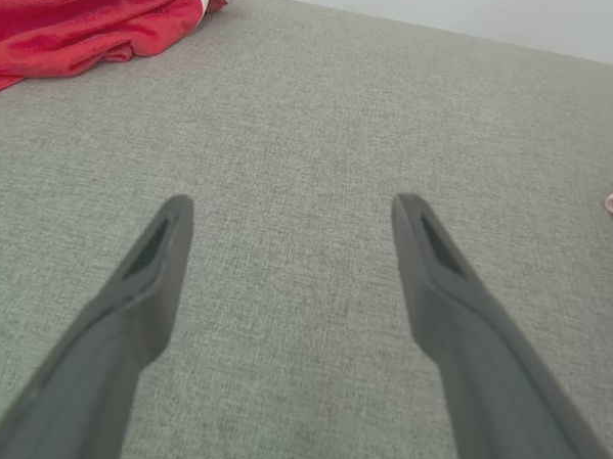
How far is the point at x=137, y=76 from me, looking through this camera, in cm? Around 27.5 cm.
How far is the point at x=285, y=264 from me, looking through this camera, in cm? Around 19.7 cm.
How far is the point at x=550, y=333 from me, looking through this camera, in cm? Around 19.3 cm.
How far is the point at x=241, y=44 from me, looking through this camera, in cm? Around 32.0 cm.
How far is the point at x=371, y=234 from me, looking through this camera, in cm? Around 21.2 cm.
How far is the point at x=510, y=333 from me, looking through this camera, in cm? Around 7.4 cm.
